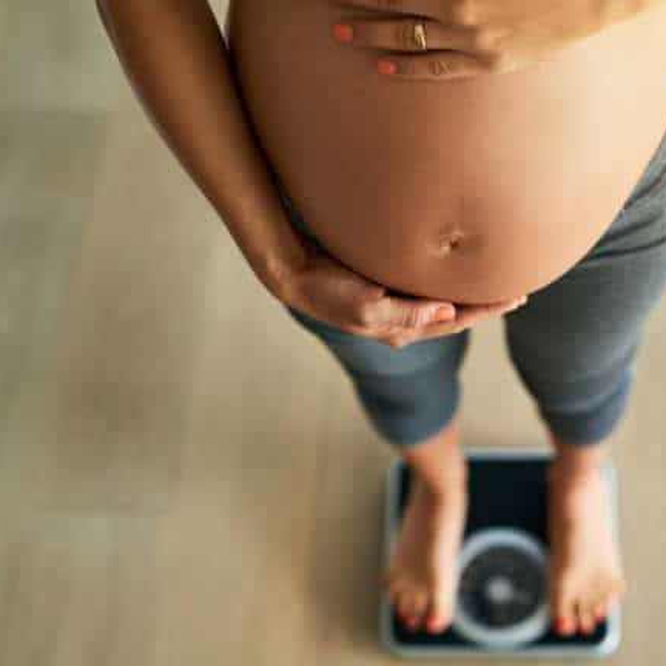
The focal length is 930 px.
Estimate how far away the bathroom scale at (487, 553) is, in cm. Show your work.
Edges: (380, 609), (620, 609)
Real size ~ 28.7 cm
Size in pixels = 620 - 380 = 240 px
Depth = focal length * real size / size in pixels = 930 * 28.7 / 240 = 111.2 cm
